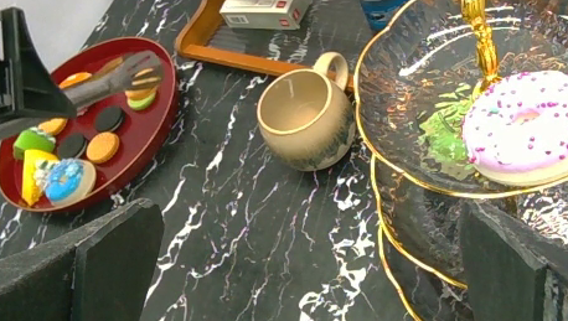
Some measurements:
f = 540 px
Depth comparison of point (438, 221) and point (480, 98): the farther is point (438, 221).
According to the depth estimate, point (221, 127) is 0.711 meters from the camera.
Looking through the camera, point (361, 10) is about 0.717 meters away.
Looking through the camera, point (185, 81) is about 0.790 meters away.
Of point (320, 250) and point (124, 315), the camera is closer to point (124, 315).
